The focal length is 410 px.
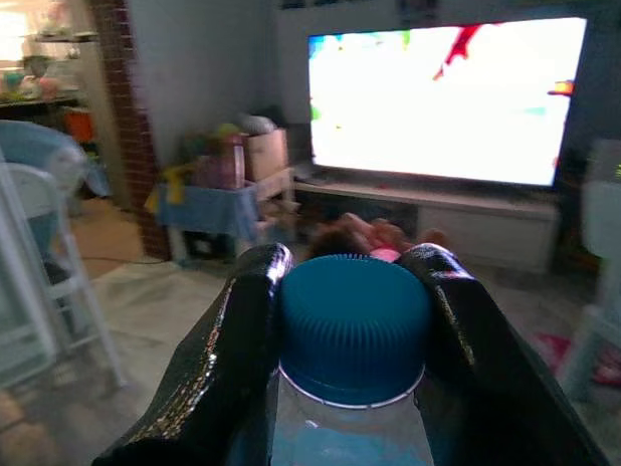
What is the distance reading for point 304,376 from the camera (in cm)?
7.4

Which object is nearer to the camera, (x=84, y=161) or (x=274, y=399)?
(x=274, y=399)

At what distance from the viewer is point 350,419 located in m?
0.07

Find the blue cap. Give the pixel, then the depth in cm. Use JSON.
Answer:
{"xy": [353, 326], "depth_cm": 6.8}

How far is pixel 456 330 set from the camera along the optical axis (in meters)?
0.06

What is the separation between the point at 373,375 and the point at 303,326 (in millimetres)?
15

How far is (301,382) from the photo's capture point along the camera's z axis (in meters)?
0.07

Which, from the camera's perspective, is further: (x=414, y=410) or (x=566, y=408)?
(x=414, y=410)

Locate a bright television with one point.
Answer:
(444, 94)

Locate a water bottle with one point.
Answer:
(351, 438)

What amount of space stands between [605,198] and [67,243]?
1.37 metres

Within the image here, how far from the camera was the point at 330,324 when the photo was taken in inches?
2.70

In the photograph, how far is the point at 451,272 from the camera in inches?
3.07

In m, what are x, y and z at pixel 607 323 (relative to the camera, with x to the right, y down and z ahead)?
(0.720, 0.220, 0.972)

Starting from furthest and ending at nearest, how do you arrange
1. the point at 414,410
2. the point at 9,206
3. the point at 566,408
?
the point at 9,206 > the point at 414,410 > the point at 566,408

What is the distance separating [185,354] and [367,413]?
3.5 cm

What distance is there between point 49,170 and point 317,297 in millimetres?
1157

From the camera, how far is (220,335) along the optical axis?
0.06 meters

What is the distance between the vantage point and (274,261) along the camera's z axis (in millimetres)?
84

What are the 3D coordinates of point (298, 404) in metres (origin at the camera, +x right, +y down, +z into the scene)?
(-0.002, 0.033, 0.077)
